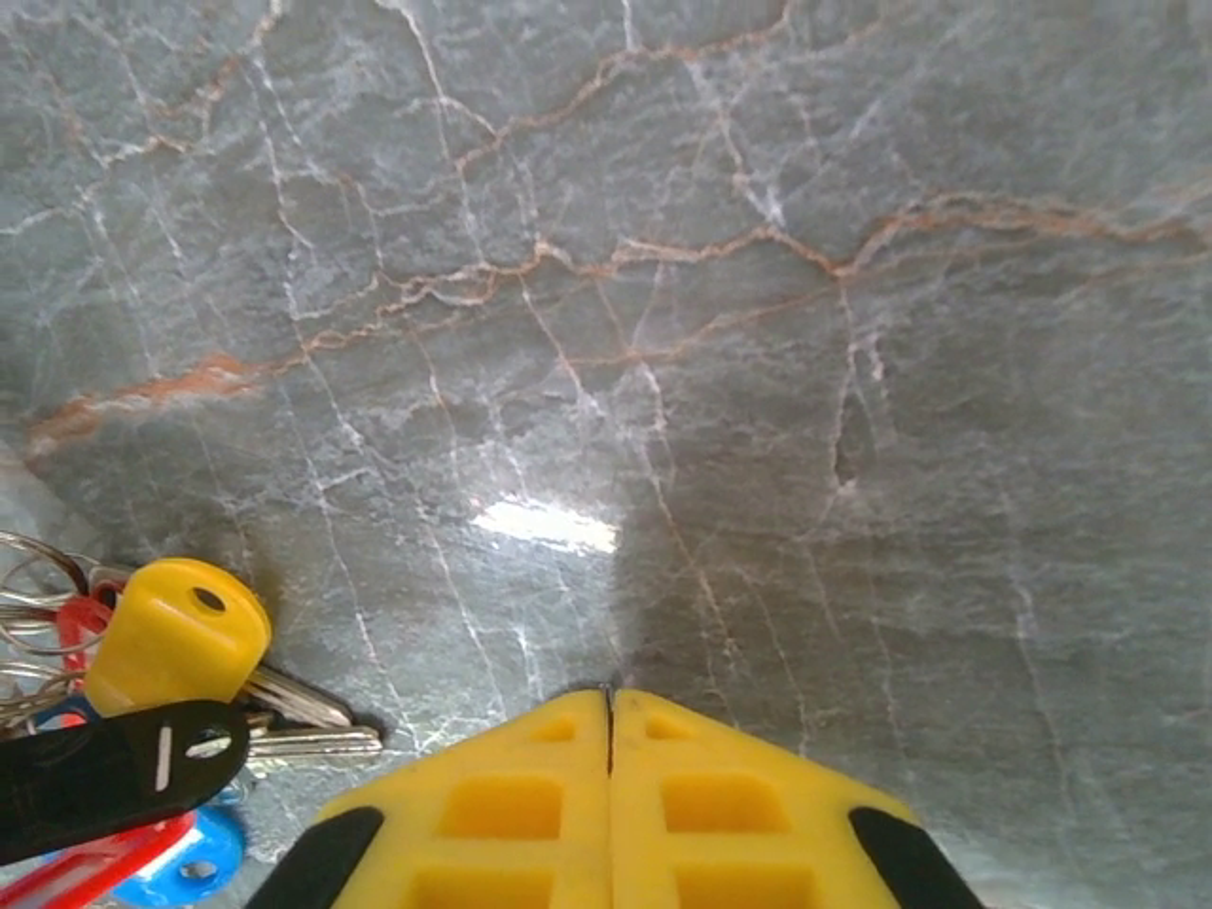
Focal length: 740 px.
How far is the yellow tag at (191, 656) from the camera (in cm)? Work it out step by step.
Actual size ≈ 2.3 cm
Opposite edges: (112, 620), (245, 680)
Apparent size = √((245 - 112)² + (680 - 620)²) = 146 px
Distance from the camera = focal length × actual size / apparent size = 740 × 2.3 / 146 = 11.7 cm
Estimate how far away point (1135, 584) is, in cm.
7.4
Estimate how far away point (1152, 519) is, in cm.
7.2
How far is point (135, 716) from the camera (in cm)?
10.5
